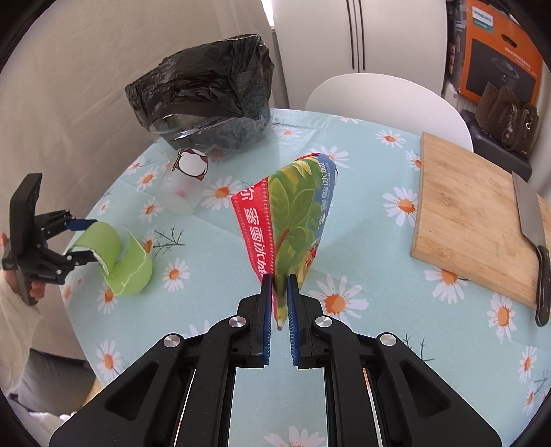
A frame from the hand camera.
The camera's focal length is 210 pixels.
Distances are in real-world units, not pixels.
Distance from pixel <406, 107> to pixel <162, 306>? -> Approx. 21.2 in.
Given pixel <289, 126> and pixel <324, 276>, return the one farther from the camera. -> Pixel <289, 126>.
So how far away from us is pixel <434, 122> in this picture? -> Approx. 11.3 in.
What's the as-the-crow-flies distance from pixel <324, 276> to pixel <191, 287>? -> Approx. 5.6 in.
depth of pixel <406, 107> relative to pixel <191, 287>, how much more -> Approx. 4.2 in.
camera to pixel <354, 230> distance pls -> Approx. 8.7 in.
